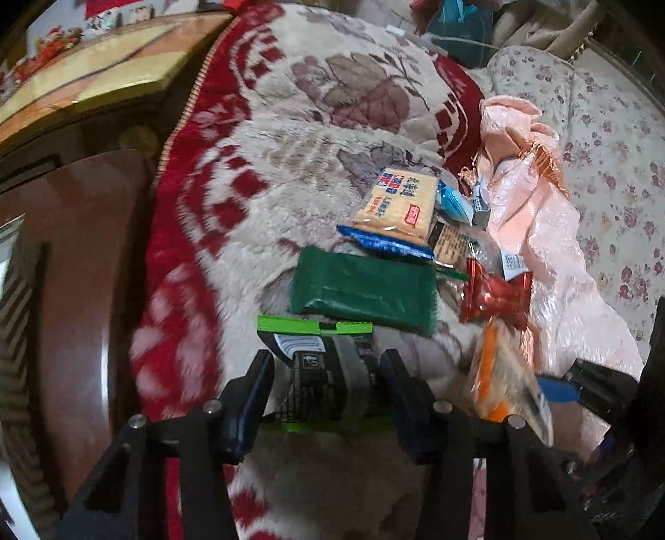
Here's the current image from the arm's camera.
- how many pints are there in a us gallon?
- there are 8 pints in a us gallon.
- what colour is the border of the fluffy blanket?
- deep red
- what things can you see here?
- snack packs, a flowery blanket, shiny fabric, wooden furniture, gripper fingers
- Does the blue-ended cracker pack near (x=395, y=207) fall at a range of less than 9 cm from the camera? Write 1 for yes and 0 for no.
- 0
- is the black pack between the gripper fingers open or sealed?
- it looks sealed.
